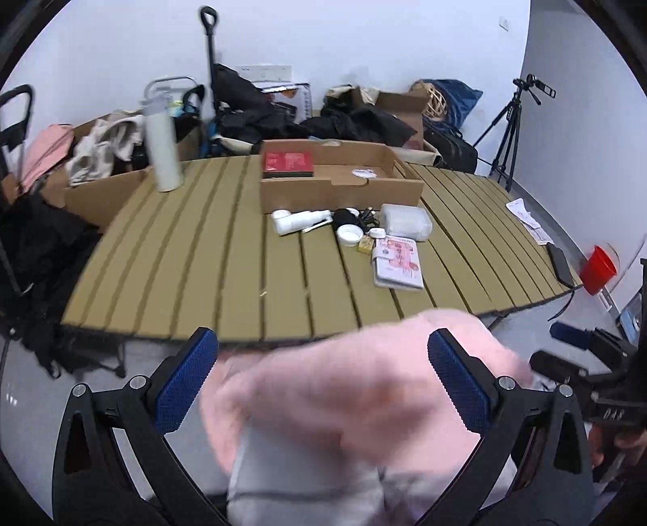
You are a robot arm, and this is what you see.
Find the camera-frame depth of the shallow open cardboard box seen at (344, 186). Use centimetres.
42.7 cm
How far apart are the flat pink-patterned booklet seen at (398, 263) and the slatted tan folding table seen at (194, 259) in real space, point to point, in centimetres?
31.0 cm
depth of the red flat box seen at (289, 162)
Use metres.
0.517 m
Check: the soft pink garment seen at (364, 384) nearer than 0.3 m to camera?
Yes
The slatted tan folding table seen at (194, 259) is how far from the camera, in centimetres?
34.9 cm
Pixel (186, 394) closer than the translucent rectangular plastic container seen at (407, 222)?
Yes
